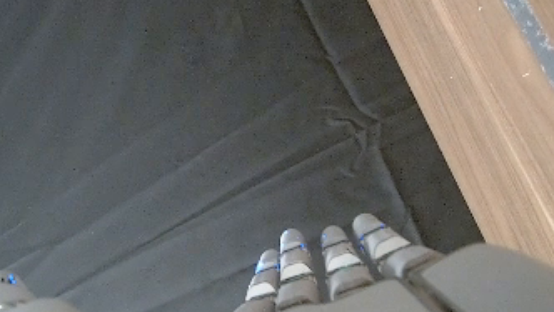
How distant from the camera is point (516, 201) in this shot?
0.386 meters

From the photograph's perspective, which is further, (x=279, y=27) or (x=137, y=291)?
(x=279, y=27)

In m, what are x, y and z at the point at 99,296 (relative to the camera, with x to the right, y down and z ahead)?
(-0.305, 0.220, 0.579)

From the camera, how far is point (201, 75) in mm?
647

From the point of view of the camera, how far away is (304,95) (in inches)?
23.41

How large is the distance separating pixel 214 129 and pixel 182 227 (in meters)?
0.157

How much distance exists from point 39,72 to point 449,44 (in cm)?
74.2

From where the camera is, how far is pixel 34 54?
0.761 m

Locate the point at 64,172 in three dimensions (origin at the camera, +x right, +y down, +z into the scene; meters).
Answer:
(-0.405, 0.029, 0.664)

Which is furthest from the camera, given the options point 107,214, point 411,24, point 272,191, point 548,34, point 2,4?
point 2,4

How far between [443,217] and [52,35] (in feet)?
2.578

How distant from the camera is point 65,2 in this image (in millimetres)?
774

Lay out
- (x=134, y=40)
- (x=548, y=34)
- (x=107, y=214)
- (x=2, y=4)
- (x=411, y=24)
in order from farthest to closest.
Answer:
(x=2, y=4), (x=134, y=40), (x=107, y=214), (x=411, y=24), (x=548, y=34)

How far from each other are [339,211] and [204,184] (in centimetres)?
21.5

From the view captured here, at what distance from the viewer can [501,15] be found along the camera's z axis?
31.4 cm

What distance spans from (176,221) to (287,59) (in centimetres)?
29.6

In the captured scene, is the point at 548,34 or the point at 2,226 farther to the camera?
the point at 2,226

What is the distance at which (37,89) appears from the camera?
734mm

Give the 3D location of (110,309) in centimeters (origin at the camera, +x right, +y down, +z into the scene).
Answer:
(-28.0, 23.6, 56.8)

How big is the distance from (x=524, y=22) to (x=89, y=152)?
63.9 centimetres

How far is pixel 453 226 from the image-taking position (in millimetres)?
502

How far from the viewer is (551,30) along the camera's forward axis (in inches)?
10.70

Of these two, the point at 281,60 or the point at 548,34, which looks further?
the point at 281,60
